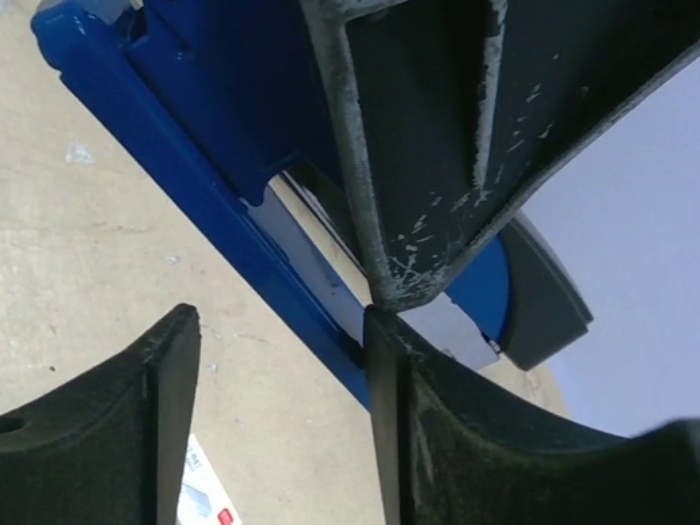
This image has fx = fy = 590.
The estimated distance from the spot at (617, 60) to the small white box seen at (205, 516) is 11 in.
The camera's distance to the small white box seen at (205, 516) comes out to 11 in.
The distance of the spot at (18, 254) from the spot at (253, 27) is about 10 in.
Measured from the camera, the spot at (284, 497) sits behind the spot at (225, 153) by 10 in.
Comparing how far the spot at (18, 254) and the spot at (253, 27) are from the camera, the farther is the spot at (18, 254).
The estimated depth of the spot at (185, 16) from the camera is 4 in.
